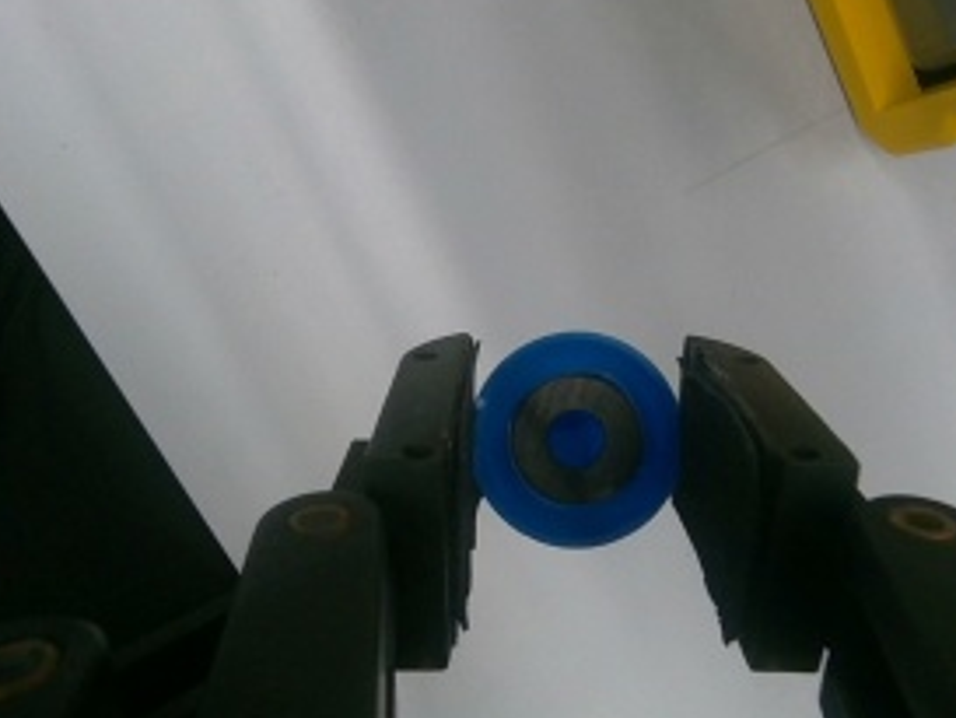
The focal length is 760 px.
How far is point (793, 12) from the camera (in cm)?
26.0
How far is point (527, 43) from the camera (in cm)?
25.7
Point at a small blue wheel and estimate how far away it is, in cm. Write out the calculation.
Location: (548, 495)
Edge pixels: (576, 334), (576, 548)
Size in pixels = 548 - 334 = 214 px
Actual size: about 2.5 cm
Distance from the camera = focal length * actual size / size in pixels = 760 * 2.5 / 214 = 8.9 cm
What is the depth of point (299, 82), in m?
0.254
